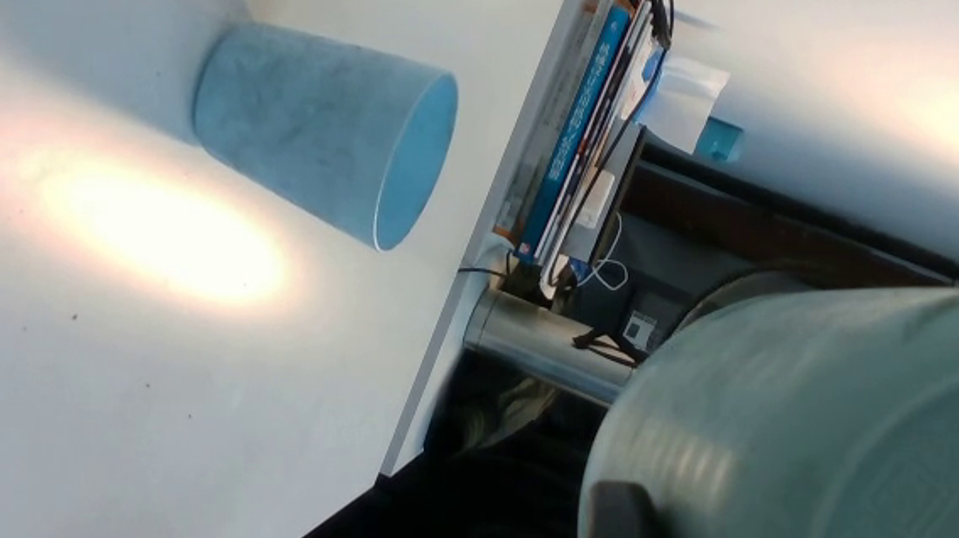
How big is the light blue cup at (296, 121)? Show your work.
Actual span ≈ 10.8 cm
Edges: (197, 89), (439, 169)
Span in the image = sqrt((439 - 197)^2 + (169 - 89)^2) = 255 px
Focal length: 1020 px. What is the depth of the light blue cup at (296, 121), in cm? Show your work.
Distance from the camera = focal length * actual span / span in the image = 1020 * 10.8 / 255 = 43.2 cm
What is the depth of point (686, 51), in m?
1.508
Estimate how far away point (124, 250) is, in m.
0.409
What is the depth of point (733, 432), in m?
0.108
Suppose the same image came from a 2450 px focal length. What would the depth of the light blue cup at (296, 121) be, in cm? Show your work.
Distance from the camera = focal length * actual span / span in the image = 2450 * 10.8 / 255 = 103.8 cm
